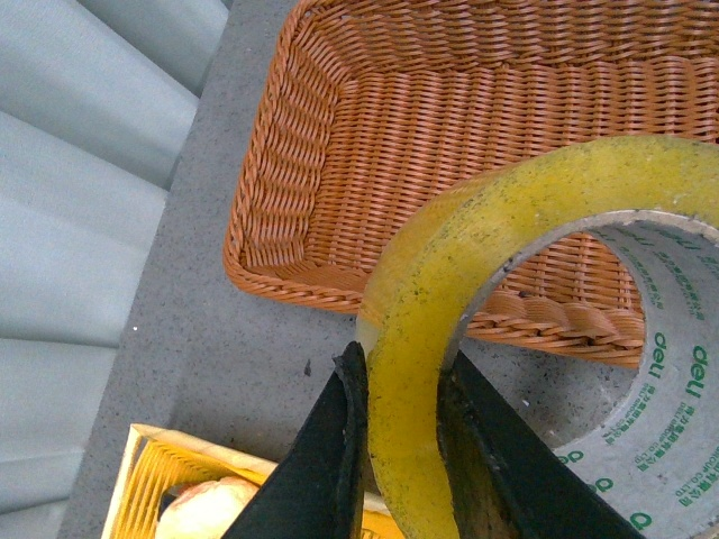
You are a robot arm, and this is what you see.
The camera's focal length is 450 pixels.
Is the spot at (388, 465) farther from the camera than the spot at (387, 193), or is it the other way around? spot at (387, 193)
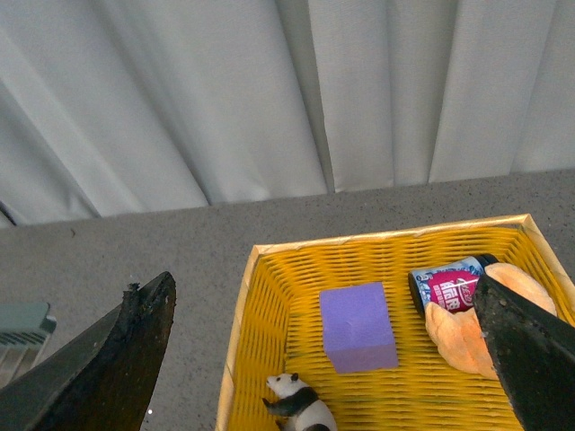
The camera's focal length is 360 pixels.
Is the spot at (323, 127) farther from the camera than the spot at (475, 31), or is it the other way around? spot at (323, 127)
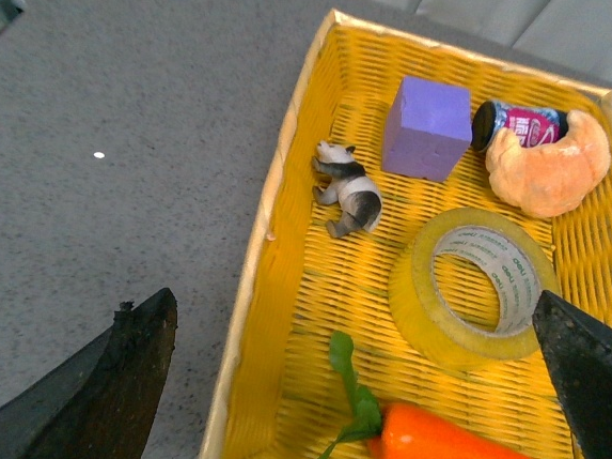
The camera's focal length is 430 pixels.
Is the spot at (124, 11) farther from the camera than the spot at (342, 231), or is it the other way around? spot at (124, 11)
